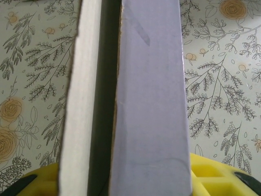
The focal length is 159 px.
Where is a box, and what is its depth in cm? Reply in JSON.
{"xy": [151, 102], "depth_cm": 6.0}
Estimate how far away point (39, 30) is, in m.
0.23
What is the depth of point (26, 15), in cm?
23.6
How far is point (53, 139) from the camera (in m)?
0.18
